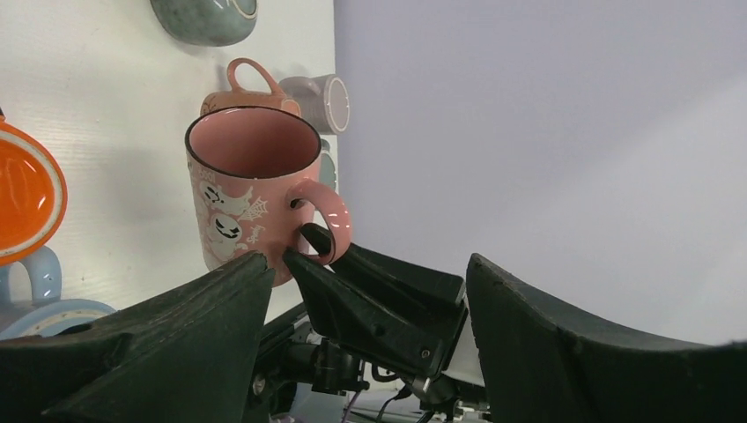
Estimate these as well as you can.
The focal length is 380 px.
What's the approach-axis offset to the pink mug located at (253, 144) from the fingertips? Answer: That'd be 5.2 inches.
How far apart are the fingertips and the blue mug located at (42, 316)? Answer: Around 8.4 inches, I'd say.
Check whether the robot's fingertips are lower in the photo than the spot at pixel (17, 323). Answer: No.
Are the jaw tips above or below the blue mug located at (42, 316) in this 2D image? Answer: The jaw tips appear above the blue mug located at (42, 316) in the 2D image.
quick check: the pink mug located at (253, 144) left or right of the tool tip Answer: Should be left.
